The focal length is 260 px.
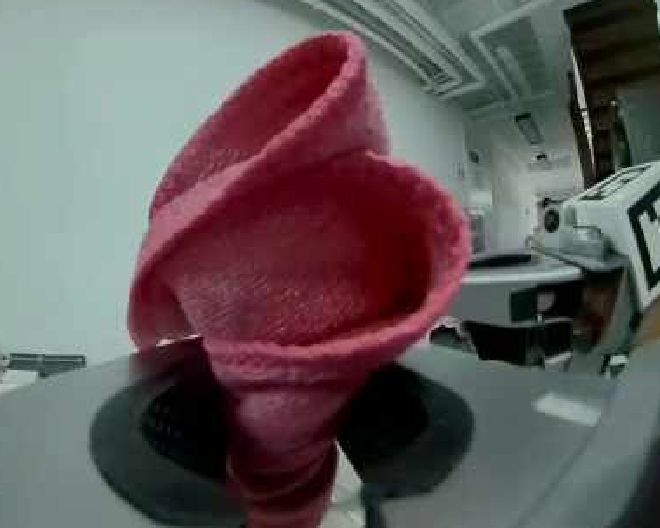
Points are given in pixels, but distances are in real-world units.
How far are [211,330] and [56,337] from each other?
1130 millimetres

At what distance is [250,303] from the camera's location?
70 mm

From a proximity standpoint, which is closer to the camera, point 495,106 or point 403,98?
point 403,98

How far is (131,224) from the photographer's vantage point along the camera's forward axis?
31.53 inches

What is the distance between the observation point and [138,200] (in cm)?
80.4

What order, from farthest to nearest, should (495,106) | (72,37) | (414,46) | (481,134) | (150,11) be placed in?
(481,134)
(495,106)
(414,46)
(150,11)
(72,37)

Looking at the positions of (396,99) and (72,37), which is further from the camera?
(396,99)

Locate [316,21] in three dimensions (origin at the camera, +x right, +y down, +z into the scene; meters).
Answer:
(-0.003, -1.594, 1.292)

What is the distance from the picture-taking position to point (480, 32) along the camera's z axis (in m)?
1.457

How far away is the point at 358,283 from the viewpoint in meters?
0.074

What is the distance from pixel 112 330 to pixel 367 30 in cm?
225.0

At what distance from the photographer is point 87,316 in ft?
2.375

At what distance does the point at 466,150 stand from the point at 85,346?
3.657 meters

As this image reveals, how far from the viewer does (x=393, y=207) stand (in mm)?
69

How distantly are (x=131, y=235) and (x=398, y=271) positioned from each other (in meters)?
1.055

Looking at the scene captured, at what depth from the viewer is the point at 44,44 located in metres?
0.394

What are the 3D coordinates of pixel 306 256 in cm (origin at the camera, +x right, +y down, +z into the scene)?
(-0.6, -0.2, 6.8)

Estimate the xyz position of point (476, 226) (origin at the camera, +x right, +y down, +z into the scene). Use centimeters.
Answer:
(155.0, -33.4, 268.2)

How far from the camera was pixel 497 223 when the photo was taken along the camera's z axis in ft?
11.810

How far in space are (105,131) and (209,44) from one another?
2.225 feet

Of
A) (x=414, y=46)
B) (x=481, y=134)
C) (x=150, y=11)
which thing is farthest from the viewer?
(x=481, y=134)

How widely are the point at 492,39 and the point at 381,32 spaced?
3.240 feet

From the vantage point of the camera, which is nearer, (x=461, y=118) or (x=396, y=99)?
(x=396, y=99)
